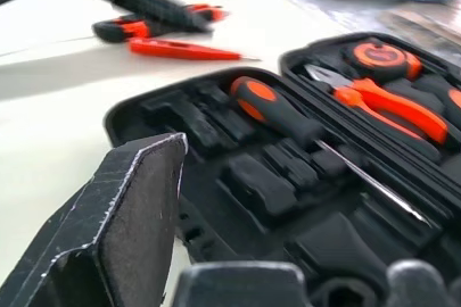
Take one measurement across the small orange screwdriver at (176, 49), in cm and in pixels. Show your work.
Physical size ≈ 10.6 cm
Opposite edges: (127, 44), (242, 56)
Size in the image = √((242 − 127)² + (56 − 44)²) = 116 px
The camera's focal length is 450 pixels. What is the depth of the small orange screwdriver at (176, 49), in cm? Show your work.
Depth = focal length × physical size ÷ size in the image = 450 × 10.6 ÷ 116 = 41.1 cm
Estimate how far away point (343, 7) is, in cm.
59.9
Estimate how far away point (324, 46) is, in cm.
42.4
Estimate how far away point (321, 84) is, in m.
0.365
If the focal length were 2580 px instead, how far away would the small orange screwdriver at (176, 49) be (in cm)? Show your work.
Depth = focal length × physical size ÷ size in the image = 2580 × 10.6 ÷ 116 = 235.8 cm
